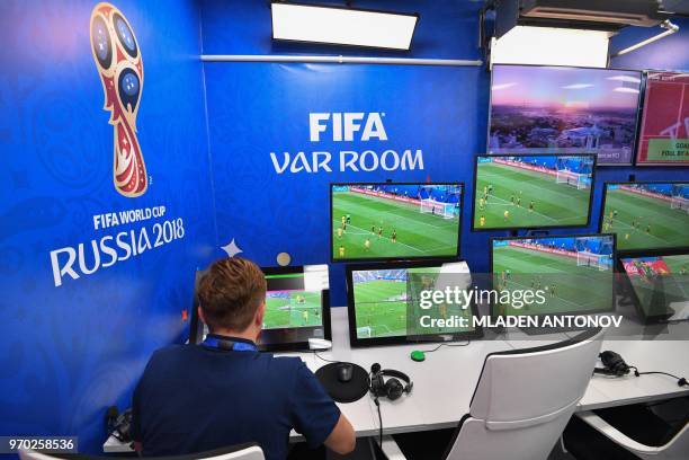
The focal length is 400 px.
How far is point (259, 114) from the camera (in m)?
2.286
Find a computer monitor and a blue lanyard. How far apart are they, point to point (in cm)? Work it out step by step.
Computer monitor: at (564, 111), depth ≈ 235.6 cm
Blue lanyard: at (229, 344), depth ≈ 107.0 cm
Offset in the image plane ≈ 188.3 cm
Depth offset = 235.6 - 107.0 = 128.6 cm
Straight-line distance = √(offset in the image plane² + depth offset²) = √(188.3² + 128.6²) = 228.0 cm
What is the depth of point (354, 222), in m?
1.770
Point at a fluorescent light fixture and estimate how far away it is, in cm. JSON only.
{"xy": [552, 47], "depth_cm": 237.0}
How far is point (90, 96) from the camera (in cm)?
127.5
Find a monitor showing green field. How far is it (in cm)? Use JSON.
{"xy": [395, 221], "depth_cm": 178.6}
